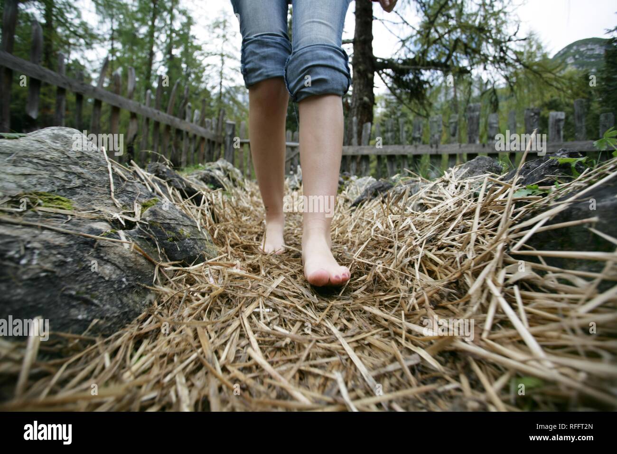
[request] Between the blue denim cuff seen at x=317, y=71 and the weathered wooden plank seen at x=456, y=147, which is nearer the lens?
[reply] blue denim cuff
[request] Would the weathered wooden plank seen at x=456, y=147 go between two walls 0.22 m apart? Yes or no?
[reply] yes
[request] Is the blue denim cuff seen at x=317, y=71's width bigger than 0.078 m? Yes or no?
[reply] yes
